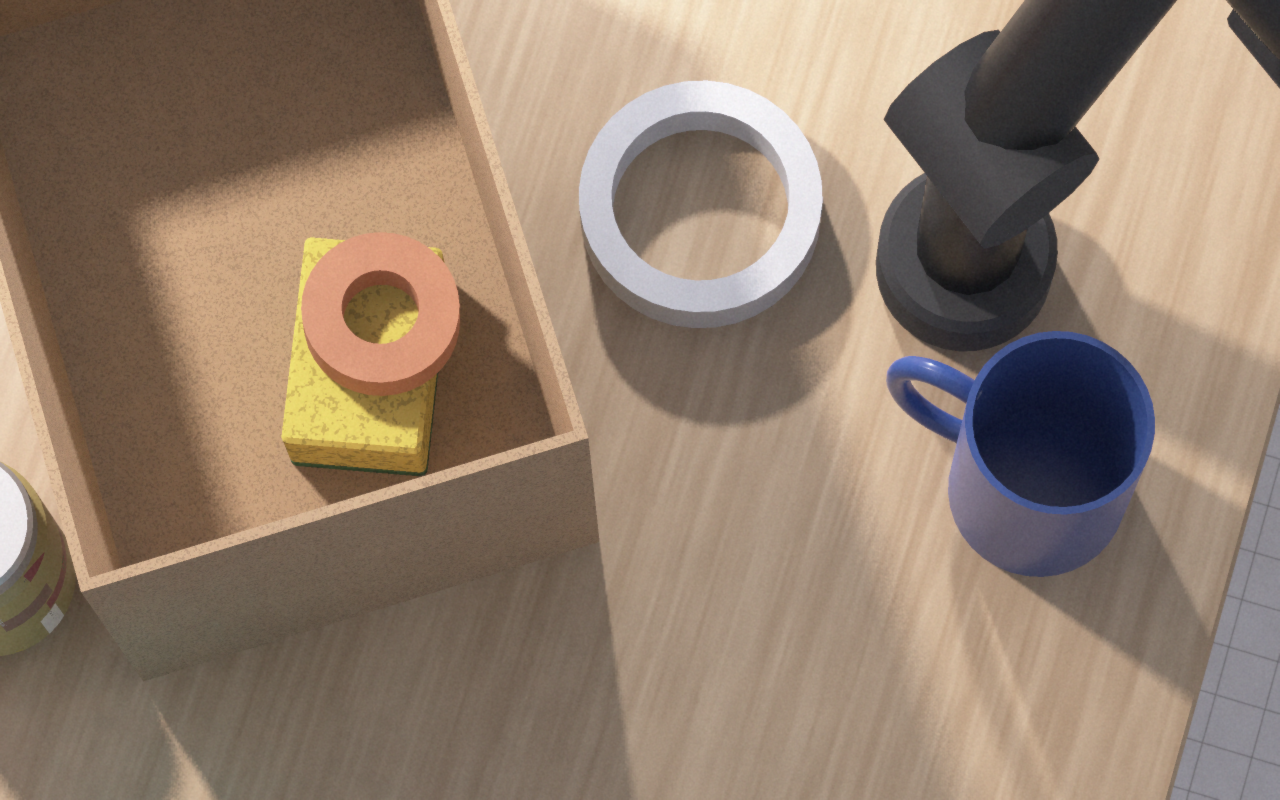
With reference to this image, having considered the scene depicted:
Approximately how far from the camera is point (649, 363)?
1.670 metres

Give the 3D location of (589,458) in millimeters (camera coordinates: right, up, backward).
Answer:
(-20, -23, -1515)

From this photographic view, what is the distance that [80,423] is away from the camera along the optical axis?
166.1cm

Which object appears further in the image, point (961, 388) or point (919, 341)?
point (919, 341)

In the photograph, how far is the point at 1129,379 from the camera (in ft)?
5.109

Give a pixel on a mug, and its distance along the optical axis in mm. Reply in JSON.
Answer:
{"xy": [1038, 446], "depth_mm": 1653}

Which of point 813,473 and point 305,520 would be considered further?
point 813,473

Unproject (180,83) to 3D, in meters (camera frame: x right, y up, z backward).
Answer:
(-0.200, 0.138, -1.704)

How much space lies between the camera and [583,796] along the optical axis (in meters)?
1.620

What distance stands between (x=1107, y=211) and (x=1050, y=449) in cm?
11.1

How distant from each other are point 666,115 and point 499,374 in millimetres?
132

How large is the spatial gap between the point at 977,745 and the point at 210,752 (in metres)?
0.319

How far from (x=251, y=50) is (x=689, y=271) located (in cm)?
21.6

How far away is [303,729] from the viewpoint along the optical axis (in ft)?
5.346

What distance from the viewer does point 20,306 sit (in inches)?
60.44

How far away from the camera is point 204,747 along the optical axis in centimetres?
162.8

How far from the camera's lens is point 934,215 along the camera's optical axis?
1572 millimetres
